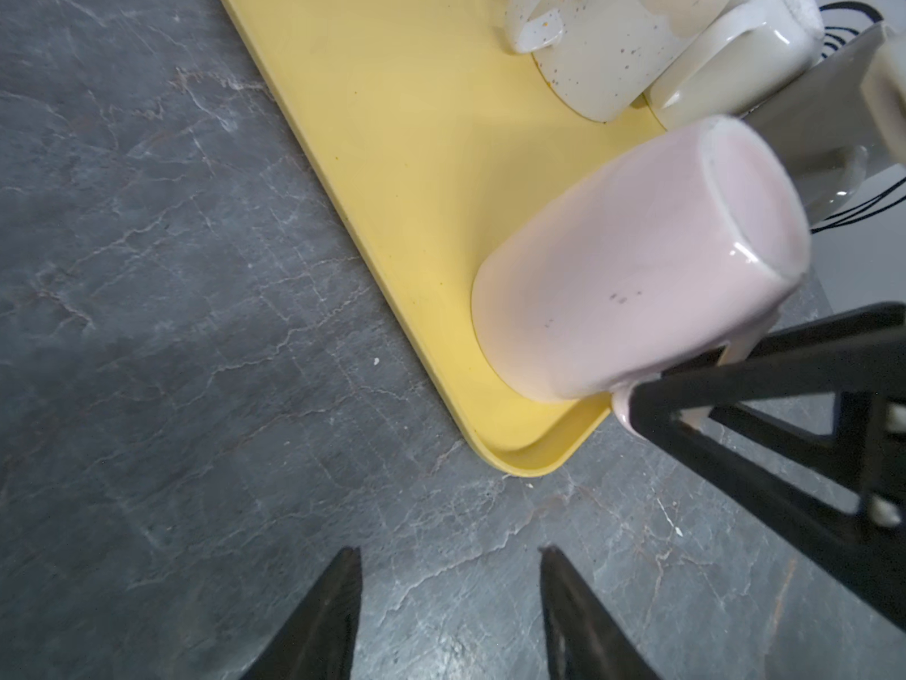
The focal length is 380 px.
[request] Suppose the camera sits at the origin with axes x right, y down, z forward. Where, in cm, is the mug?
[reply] [5.4, -2.1, 12.5]
